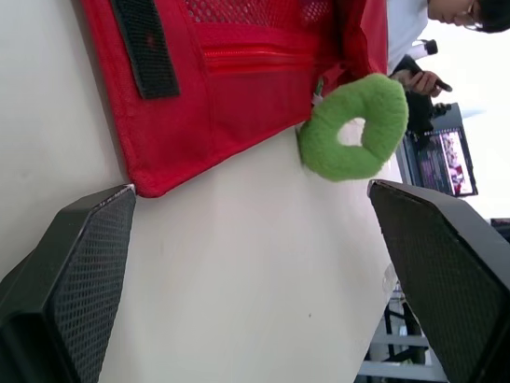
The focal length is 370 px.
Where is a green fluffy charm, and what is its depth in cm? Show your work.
Pixel: (374, 98)
Edges: (324, 177), (387, 77)
Size in pixels = sqrt((387 - 324)^2 + (177 - 77)^2) = 118 px
Real size ≈ 7.5 cm
Distance from the camera = focal length * real size / size in pixels = 370 * 7.5 / 118 = 23.5 cm
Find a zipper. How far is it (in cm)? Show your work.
Pixel: (258, 58)
Edges: (260, 46), (260, 71)
Size in pixels = 71 - 46 = 25 px
Real size ≈ 1.2 cm
Distance from the camera = focal length * real size / size in pixels = 370 * 1.2 / 25 = 17.8 cm
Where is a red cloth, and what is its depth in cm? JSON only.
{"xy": [265, 14], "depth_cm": 18.5}
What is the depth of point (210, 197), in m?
0.139
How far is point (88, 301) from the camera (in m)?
0.068
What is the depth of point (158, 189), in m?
0.112
